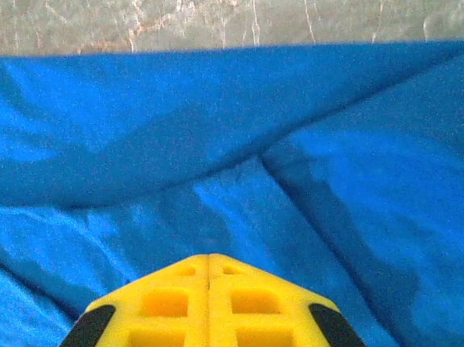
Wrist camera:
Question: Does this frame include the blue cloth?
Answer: yes

